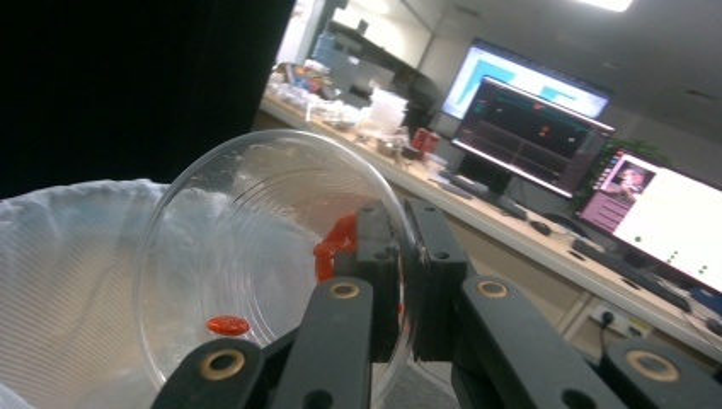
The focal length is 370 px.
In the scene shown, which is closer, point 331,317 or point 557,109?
point 331,317

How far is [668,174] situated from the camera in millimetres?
1423

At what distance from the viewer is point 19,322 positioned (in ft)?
0.801

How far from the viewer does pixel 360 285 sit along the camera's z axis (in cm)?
7.2

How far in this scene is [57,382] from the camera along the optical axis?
27.2cm

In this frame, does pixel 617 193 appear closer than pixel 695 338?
No

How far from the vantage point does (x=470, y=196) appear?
5.050 feet

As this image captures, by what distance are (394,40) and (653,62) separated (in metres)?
2.534

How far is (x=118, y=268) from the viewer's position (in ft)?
0.956

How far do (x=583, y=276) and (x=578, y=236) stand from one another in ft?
1.498

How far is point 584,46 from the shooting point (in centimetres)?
352.6

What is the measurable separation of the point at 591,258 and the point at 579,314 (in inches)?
9.53

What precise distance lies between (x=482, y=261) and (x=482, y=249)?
49mm

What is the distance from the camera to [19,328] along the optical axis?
0.804 ft

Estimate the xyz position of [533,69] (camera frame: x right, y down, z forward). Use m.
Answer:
(1.755, -1.368, 3.727)

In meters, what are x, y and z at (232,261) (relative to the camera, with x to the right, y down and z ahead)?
(-0.059, 0.026, 0.170)

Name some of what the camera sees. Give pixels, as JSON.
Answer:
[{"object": "clear cup", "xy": [254, 256]}]

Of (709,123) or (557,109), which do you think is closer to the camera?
(557,109)
